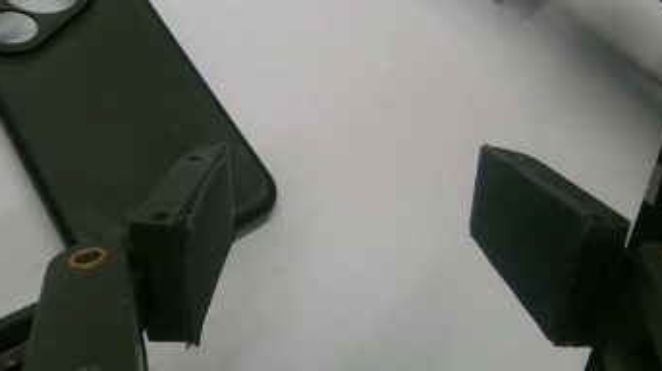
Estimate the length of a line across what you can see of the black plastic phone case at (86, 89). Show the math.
True span ≈ 7.5 cm
Endpoints: (8, 132), (174, 42)
Span in the image = √((174 − 8)² + (132 − 42)²) = 189 px
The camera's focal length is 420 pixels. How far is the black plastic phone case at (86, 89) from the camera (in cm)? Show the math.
Distance from the camera = focal length × true span / span in the image = 420 × 7.5 / 189 = 16.7 cm
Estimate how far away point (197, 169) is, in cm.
9.1
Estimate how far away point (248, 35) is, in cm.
22.0
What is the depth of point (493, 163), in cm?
9.9
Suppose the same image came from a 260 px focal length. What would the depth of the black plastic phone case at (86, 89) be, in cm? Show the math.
Distance from the camera = focal length × true span / span in the image = 260 × 7.5 / 189 = 10.3 cm
